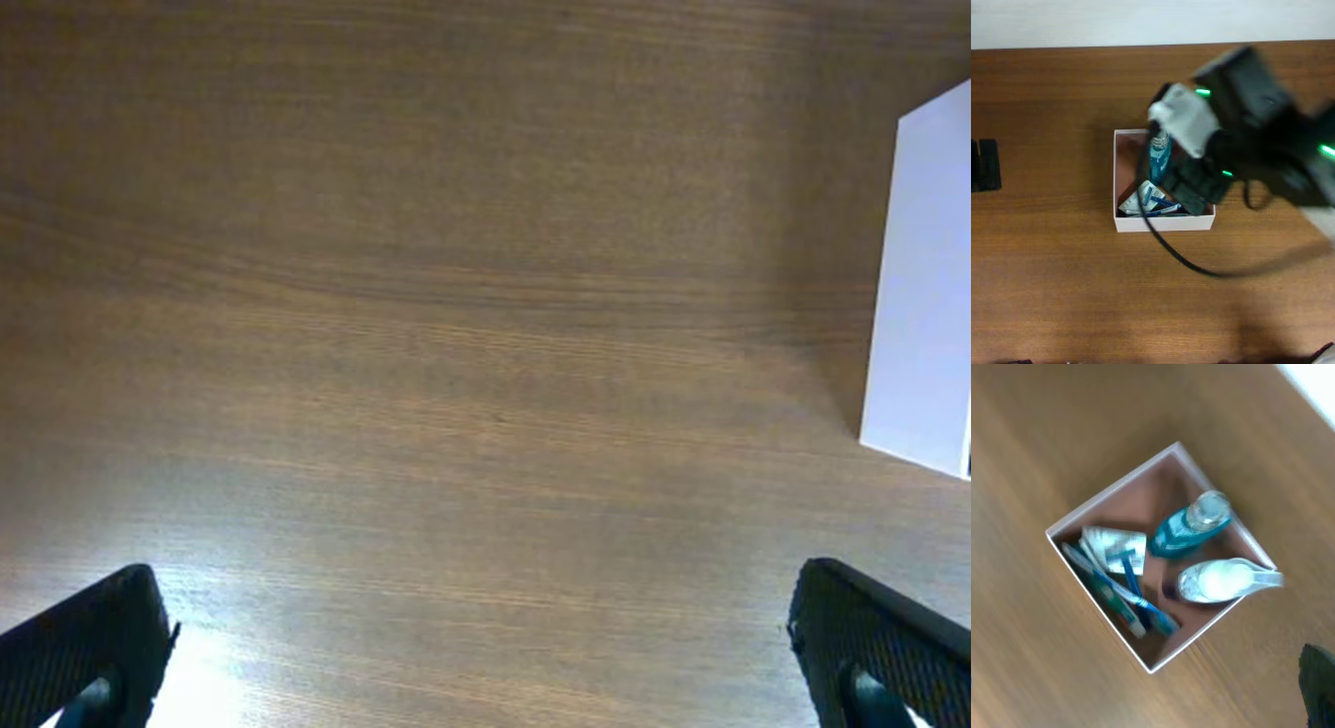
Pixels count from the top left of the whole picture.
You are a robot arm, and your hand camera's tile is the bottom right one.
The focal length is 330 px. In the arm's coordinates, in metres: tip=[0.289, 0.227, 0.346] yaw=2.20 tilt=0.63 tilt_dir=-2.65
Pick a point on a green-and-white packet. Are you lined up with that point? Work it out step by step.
Green-and-white packet: at (1114, 546)
Where the gripper would land if it went straight down: (1100, 621)
Error right in the image ≈ 0.015 m
Error up in the image ≈ 0.097 m
Image right, in the arm's axes = (cos(yaw), sin(yaw)) = (cos(2.20), sin(2.20)) = (-0.589, 0.808)
Image up, in the arm's axes = (-sin(yaw), cos(yaw)) = (-0.808, -0.589)
Move = error right · image right + error up · image up = 0.015 · (-0.589, 0.808) + 0.097 · (-0.808, -0.589) = (-0.087, -0.045) m
Target = tip + move = (0.289, 0.227) + (-0.087, -0.045) = (0.202, 0.182) m
Length of the move = √((-0.087)² + (-0.045)²) = 0.098 m
Lined up (within 0.02 m)? 0.098 ≥ 0.02, so no
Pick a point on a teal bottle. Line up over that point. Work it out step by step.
Teal bottle: at (1185, 525)
Where the gripper would land if it went straight down: (1100, 621)
Error right in the image ≈ 0.080 m
Error up in the image ≈ 0.099 m
Image right, in the arm's axes = (cos(yaw), sin(yaw)) = (cos(2.20), sin(2.20)) = (-0.589, 0.808)
Image up, in the arm's axes = (-sin(yaw), cos(yaw)) = (-0.808, -0.589)
Move = error right · image right + error up · image up = 0.080 · (-0.589, 0.808) + 0.099 · (-0.808, -0.589) = (-0.127, 0.006) m
Target = tip + move = (0.289, 0.227) + (-0.127, 0.006) = (0.162, 0.233) m
Length of the move = √((-0.127)² + 0.006²) = 0.127 m
Already lined up (within 0.02 m)? 0.127 ≥ 0.02, so no
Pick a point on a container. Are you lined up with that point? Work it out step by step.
Container: at (1109, 495)
Where the gripper would land if it went straight down: (1100, 621)
Error right in the image ≈ 0.004 m
Error up in the image ≈ 0.147 m
Image right, in the arm's axes = (cos(yaw), sin(yaw)) = (cos(2.20), sin(2.20)) = (-0.589, 0.808)
Image up, in the arm's axes = (-sin(yaw), cos(yaw)) = (-0.808, -0.589)
Move = error right · image right + error up · image up = 0.004 · (-0.589, 0.808) + 0.147 · (-0.808, -0.589) = (-0.121, -0.083) m
Target = tip + move = (0.289, 0.227) + (-0.121, -0.083) = (0.168, 0.144) m
Length of the move = √((-0.121)² + (-0.083)²) = 0.147 m
Lined up (within 0.02 m)? 0.147 ≥ 0.02, so no
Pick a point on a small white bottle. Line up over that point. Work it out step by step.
Small white bottle: at (1217, 578)
Where the gripper would land if it went straight down: (1100, 621)
Error right in the image ≈ 0.116 m
Error up in the image ≈ 0.048 m
Image right, in the arm's axes = (cos(yaw), sin(yaw)) = (cos(2.20), sin(2.20)) = (-0.589, 0.808)
Image up, in the arm's axes = (-sin(yaw), cos(yaw)) = (-0.808, -0.589)
Move = error right · image right + error up · image up = 0.116 · (-0.589, 0.808) + 0.048 · (-0.808, -0.589) = (-0.107, 0.065) m
Target = tip + move = (0.289, 0.227) + (-0.107, 0.065) = (0.182, 0.292) m
Length of the move = √((-0.107)² + 0.065²) = 0.125 m
Already lined up (within 0.02 m)? 0.125 ≥ 0.02, so no
